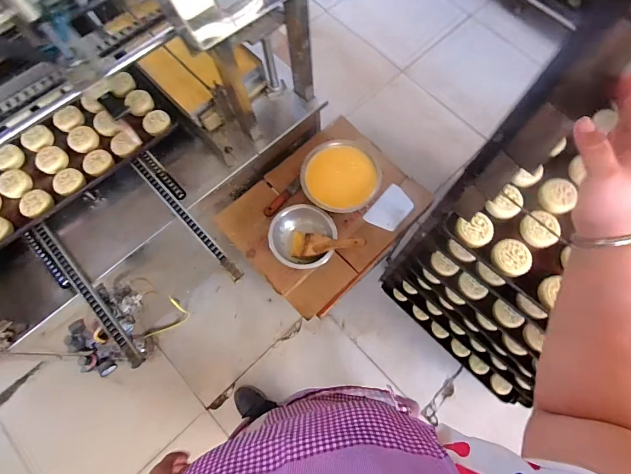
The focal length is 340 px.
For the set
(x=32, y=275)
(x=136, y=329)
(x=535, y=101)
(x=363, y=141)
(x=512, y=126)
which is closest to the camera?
(x=535, y=101)

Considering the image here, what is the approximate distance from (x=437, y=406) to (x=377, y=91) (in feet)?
4.98

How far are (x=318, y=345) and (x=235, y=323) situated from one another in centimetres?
37.0

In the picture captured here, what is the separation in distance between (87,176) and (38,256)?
0.23m

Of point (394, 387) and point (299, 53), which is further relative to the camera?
point (394, 387)

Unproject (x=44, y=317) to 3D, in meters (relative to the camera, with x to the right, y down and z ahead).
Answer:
(-0.652, 0.195, 0.851)

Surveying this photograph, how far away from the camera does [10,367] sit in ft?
4.84

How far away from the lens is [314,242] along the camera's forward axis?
970 millimetres

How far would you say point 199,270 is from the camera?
1.47 meters

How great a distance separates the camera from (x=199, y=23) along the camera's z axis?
0.68 m

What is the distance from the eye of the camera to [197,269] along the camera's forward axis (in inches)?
57.77

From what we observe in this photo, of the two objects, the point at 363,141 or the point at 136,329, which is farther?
the point at 136,329

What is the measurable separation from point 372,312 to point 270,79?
38.61 inches

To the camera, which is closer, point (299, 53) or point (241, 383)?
point (299, 53)

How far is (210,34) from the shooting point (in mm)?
686

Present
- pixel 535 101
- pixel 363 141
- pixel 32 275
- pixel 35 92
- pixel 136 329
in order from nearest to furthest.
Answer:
pixel 535 101 → pixel 35 92 → pixel 32 275 → pixel 363 141 → pixel 136 329

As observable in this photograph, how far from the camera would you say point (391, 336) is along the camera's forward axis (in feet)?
4.77

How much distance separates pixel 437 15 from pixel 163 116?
1.93 meters

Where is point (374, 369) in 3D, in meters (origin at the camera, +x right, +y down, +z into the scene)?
(0.253, 0.562, 1.434)

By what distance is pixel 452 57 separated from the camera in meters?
1.87

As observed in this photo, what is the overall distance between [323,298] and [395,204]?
351mm

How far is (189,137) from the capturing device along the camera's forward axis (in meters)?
1.03

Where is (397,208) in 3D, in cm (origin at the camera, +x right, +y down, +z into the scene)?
(24.8, -8.4, 102.7)
